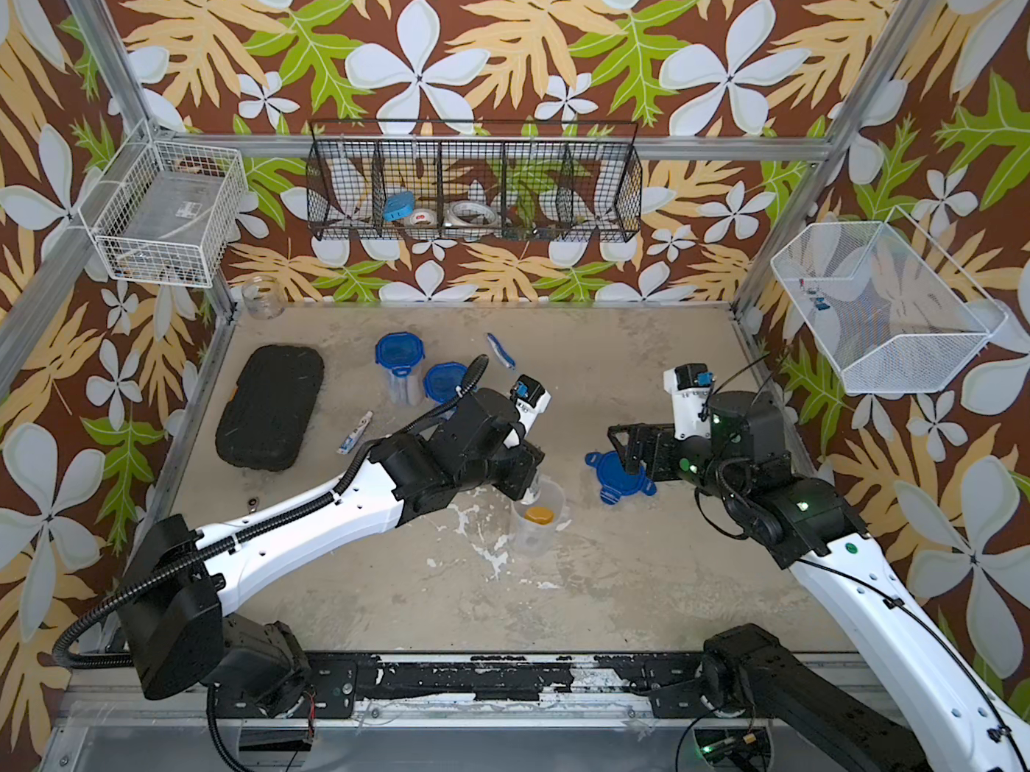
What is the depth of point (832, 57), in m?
0.855
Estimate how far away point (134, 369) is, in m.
0.928
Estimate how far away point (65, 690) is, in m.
0.758
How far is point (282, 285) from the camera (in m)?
1.224
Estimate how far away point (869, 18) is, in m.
0.810
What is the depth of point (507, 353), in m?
1.146
